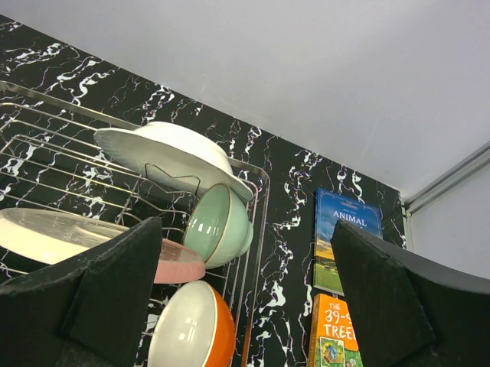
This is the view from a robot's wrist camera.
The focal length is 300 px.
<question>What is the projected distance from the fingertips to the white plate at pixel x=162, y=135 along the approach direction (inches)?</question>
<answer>The remaining forward travel before the fingers are even with the white plate at pixel x=162, y=135 is 6.5 inches.</answer>
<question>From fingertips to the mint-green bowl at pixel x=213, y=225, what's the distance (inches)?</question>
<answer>The Euclidean distance from the gripper fingertips to the mint-green bowl is 10.9 inches.</answer>
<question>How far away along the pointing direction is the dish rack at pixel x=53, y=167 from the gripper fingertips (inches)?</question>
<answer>The remaining forward travel before the fingers are even with the dish rack is 9.6 inches.</answer>
